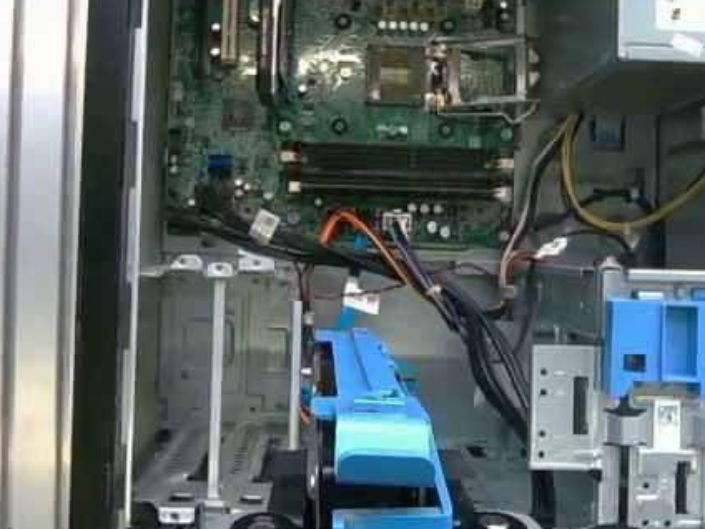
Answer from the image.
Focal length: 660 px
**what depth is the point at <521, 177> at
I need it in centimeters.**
47.3 cm

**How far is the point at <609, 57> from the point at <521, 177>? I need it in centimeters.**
14.4 cm

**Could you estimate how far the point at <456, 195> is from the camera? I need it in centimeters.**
45.7 cm

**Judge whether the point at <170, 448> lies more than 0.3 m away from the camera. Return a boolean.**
True

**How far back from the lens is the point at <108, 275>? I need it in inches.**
11.8 in

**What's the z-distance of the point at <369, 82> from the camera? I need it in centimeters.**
45.8 cm

